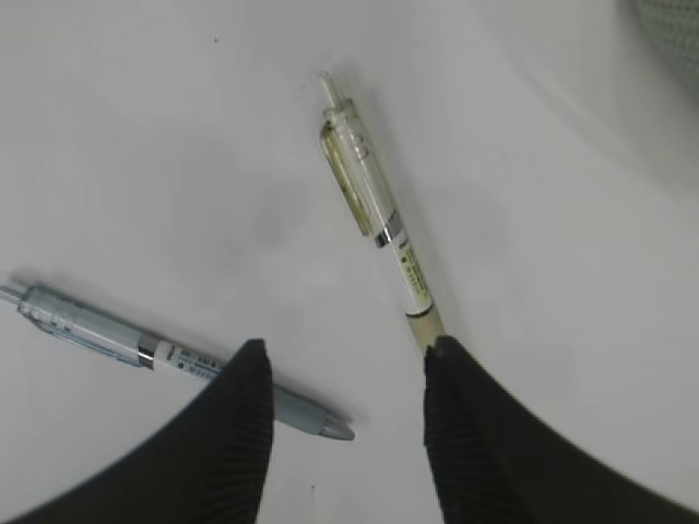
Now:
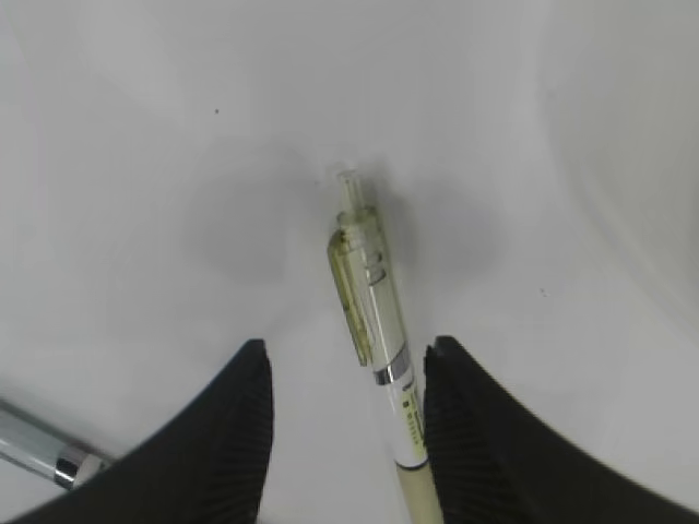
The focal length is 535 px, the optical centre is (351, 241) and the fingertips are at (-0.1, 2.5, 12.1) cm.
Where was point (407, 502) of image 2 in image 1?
[418, 343]
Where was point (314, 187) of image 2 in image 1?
[300, 90]
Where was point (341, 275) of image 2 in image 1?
[335, 161]
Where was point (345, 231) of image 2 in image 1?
[331, 121]
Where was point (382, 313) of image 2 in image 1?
[372, 184]
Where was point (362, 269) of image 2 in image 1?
[349, 148]
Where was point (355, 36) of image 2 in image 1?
out of view
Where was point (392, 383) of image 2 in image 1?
[390, 242]
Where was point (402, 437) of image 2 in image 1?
[405, 289]
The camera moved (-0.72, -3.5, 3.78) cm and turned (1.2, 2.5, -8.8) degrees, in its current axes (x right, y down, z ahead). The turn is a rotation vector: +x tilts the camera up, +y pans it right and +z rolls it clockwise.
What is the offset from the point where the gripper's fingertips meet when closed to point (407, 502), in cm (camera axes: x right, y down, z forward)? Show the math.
Match in image 1: (418, 343)
Lens distortion: small
With the camera's turn undone = (418, 343) rotated by (-1.2, -2.5, 8.8) degrees = (378, 361)
Shift in y = 361 − 502 = -141 px
Pixels from centre = 361 − 241 = 120 px
Depth = (focal length × move down − pixels from centre × move ahead) / shift = (535 × (-3.5) − 120 × 3.78) / (-141) = (-1872.5 − 453.6) / (-141) = -2326.1 / (-141) = 16.5 cm
Right of the camera = (x − centre x) × depth / focal length = (407 − 351) × 16.5 / 535 = 1.7 cm
Down from the camera = (y − centre y) × depth / focal length = (502 − 241) × 16.5 / 535 = 8.0 cm
From the fingertips = (right, down, depth) − fingertips = (1.7, 8.0, 16.5) − (-0.1, 2.5, 12.1) = (1.8, 5.5, 4.4) cm
Is that point where the fingertips would close? no
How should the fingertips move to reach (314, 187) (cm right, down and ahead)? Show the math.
Match in image 1: (300, 90)
Lens distortion: small
With the camera's turn undone = (300, 90) rotated by (-1.2, -2.5, 8.8) degrees = (300, 94)
Shift in y = 94 − 187 = -93 px
Pixels from centre = 94 − 241 = -147 px
Depth = (focal length × move down − pixels from centre × move ahead) / shift = (535 × (-3.5) − (-147) × 3.78) / (-93) = (-1872.5 − (-555.66)) / (-93) = -1316.84 / (-93) = 14.2 cm
Right of the camera = (x − centre x) × depth / focal length = (314 − 351) × 14.2 / 535 = -1.0 cm
Down from the camera = (y − centre y) × depth / focal length = (187 − 241) × 14.2 / 535 = -1.4 cm
From the fingertips = (right, down, depth) − fingertips = (-1.0, -1.4, 14.2) − (-0.1, 2.5, 12.1) = (-0.9, -3.9, 2.1) cm
Is that point where the fingertips would close? no
